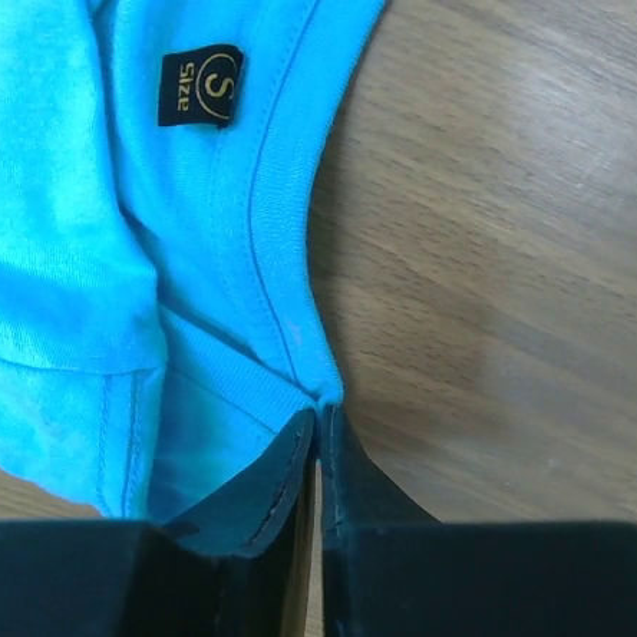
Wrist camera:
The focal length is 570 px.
the cloth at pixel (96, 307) camera depth (millimetres) = 142
the small dark label distance along gripper axis (millimetres) = 39
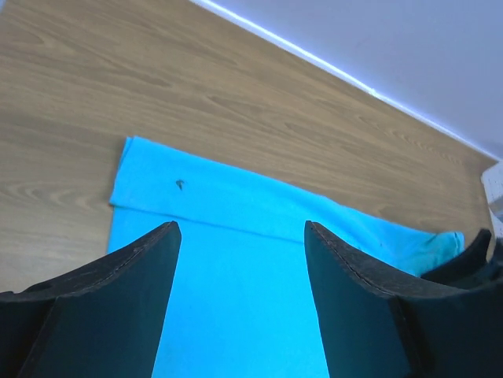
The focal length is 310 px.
the cloth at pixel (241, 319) camera depth (millimetres) = 347
